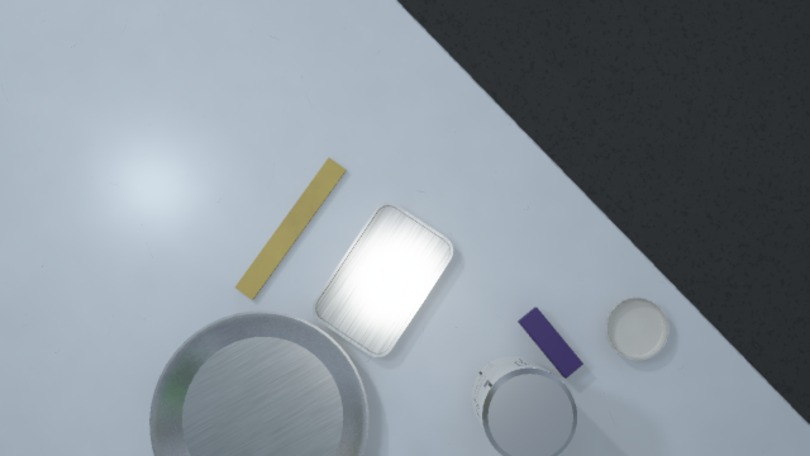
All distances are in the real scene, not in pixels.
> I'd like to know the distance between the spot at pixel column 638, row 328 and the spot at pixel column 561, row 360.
0.08 metres
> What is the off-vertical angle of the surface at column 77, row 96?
90°
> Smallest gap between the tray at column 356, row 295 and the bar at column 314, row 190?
0.04 metres
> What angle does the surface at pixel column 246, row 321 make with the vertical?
50°
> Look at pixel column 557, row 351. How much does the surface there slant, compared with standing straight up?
90°
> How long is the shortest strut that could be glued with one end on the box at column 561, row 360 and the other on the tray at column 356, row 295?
0.08 metres
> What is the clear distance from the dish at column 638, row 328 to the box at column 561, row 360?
0.03 metres
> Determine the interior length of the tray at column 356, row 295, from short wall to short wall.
0.12 metres
